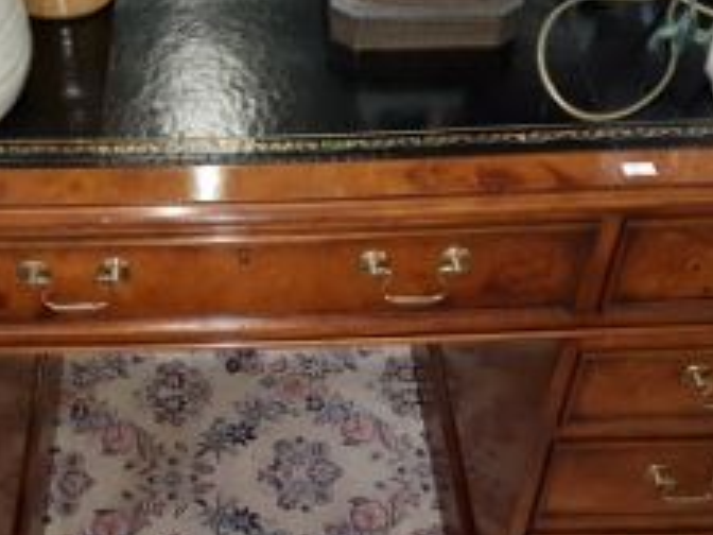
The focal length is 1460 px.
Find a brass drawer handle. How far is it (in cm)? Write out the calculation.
Position in the image: (418, 300)
Opposite edges: (367, 275), (472, 265)
Apparent span = √((472 - 367)² + (275 - 265)²) = 105 px
True span ≈ 9.7 cm
Depth = focal length · true span / apparent span = 1460 · 9.7 / 105 = 134.9 cm
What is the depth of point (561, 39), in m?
1.443
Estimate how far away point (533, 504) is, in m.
1.626
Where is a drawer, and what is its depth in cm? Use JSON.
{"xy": [246, 275], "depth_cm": 134.3}
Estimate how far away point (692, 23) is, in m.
1.425
